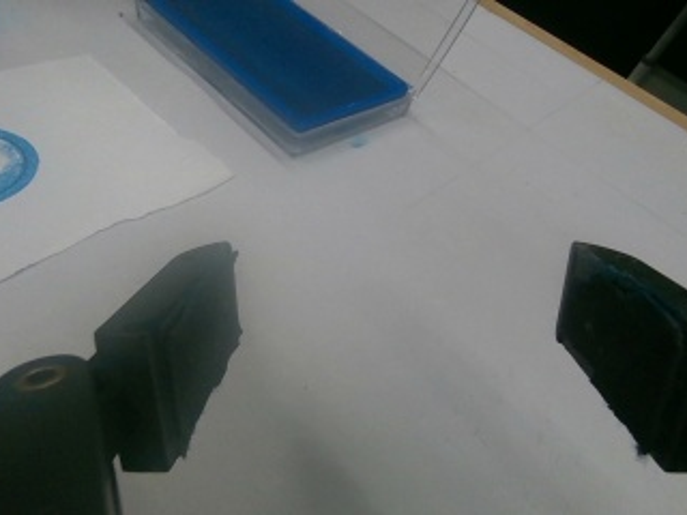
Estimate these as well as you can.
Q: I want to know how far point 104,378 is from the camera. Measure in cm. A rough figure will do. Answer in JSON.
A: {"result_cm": 7}
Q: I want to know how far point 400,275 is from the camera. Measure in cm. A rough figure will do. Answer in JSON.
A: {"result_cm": 19}
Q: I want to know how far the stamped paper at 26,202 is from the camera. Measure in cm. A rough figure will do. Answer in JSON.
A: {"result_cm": 17}
